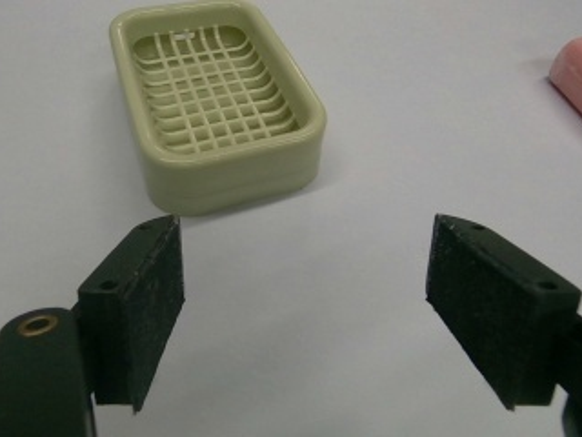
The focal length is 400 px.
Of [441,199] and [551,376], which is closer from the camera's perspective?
[551,376]

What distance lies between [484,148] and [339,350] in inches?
5.76

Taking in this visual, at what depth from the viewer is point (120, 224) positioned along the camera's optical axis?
16.8 cm

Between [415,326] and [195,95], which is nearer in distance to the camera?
[415,326]

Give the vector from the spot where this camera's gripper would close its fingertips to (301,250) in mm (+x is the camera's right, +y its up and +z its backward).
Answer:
(2, -7, -60)

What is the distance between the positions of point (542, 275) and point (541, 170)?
6.92 inches

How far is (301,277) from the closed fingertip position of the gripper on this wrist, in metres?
0.056

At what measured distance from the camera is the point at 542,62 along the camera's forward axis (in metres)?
0.282

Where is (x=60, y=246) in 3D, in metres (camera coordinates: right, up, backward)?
(-0.097, -0.012, -0.159)

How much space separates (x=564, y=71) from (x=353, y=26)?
0.136 meters

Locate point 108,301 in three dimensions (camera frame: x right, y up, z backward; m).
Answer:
(-0.031, -0.014, -0.065)

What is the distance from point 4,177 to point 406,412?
19.9 centimetres

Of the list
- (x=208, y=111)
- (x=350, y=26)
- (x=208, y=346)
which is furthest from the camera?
(x=350, y=26)

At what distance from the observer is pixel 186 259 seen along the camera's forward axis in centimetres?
16.4

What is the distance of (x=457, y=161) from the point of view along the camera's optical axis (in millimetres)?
217

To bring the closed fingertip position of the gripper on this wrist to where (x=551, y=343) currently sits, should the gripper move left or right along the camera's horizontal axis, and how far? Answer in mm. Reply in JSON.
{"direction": "right", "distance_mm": 43}

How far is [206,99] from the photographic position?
198 mm

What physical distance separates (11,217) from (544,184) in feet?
0.854

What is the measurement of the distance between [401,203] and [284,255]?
0.216ft

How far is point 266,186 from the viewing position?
18.1 centimetres

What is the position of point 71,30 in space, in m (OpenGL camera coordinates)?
(-0.143, 0.123, -0.245)

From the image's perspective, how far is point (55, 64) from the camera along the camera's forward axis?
0.223m

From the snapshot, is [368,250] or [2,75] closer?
[368,250]

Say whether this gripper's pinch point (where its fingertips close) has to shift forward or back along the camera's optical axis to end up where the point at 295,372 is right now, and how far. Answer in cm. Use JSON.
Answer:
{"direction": "forward", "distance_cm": 3.1}

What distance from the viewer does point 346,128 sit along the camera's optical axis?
221 mm

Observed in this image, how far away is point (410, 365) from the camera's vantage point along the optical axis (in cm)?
15.1

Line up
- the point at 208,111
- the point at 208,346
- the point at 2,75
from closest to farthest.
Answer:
the point at 208,346 → the point at 208,111 → the point at 2,75
